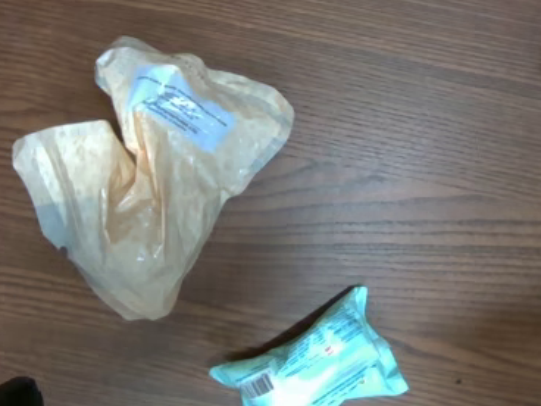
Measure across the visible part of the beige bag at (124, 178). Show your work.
True size: about 16.0 cm
Endpoints: (70, 259), (203, 63)
Apparent size = sqrt((203 - 70)^2 + (259 - 63)^2) = 237 px
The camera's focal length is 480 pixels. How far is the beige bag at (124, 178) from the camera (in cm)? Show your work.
Depth = focal length * true size / apparent size = 480 * 16.0 / 237 = 32.4 cm
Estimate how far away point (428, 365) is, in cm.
38.7
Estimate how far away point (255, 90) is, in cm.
33.6
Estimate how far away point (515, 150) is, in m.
0.380
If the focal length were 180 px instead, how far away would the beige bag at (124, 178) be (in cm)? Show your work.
Depth = focal length * true size / apparent size = 180 * 16.0 / 237 = 12.2 cm
